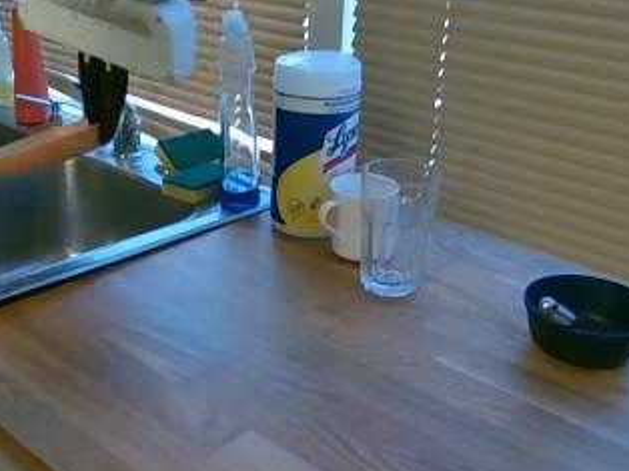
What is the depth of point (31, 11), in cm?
80.0
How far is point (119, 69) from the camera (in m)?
0.79
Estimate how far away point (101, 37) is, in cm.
77.0
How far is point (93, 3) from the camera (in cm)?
75.8
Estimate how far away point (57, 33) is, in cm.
79.7
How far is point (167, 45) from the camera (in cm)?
73.0
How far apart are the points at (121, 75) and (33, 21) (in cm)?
10.7
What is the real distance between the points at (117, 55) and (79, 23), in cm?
5.1
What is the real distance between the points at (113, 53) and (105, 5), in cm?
4.3
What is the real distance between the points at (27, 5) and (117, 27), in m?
0.12
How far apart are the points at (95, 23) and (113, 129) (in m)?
0.12
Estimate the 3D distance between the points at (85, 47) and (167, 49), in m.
0.11
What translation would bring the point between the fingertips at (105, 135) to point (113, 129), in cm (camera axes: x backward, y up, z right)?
1.1, 0.4, 1.1
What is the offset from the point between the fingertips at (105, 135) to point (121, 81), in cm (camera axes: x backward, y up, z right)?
5.1, 4.1, 2.6
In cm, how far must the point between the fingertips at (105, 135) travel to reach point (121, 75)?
7.8
